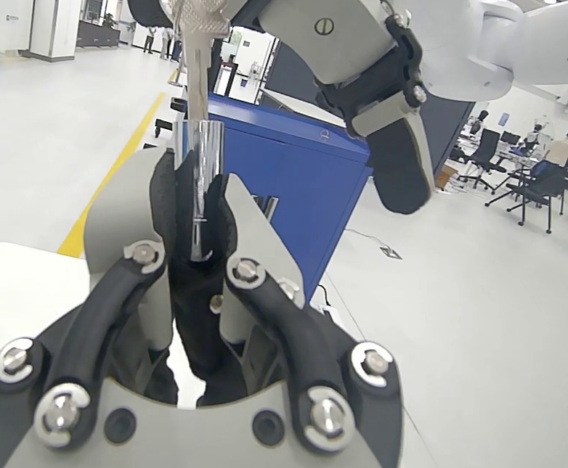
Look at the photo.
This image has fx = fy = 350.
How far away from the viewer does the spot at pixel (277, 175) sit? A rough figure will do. ~1.1 metres
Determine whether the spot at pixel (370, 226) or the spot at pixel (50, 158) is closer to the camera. The spot at pixel (50, 158)
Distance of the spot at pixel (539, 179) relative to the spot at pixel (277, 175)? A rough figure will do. ~5.0 metres
